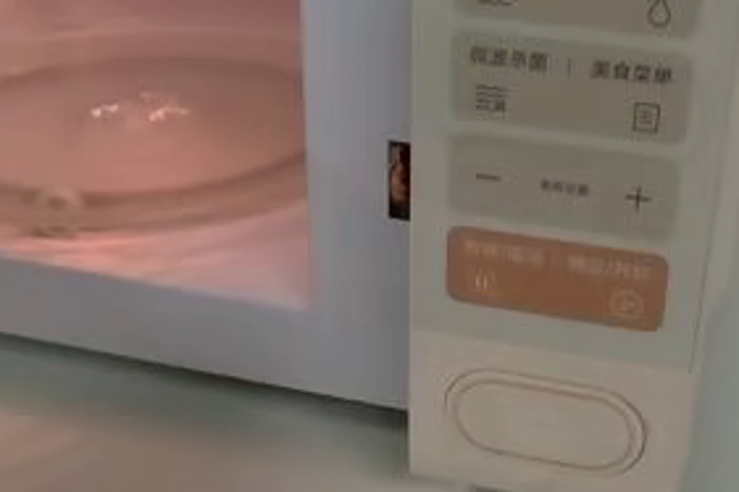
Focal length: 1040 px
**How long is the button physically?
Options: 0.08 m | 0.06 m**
0.06 m

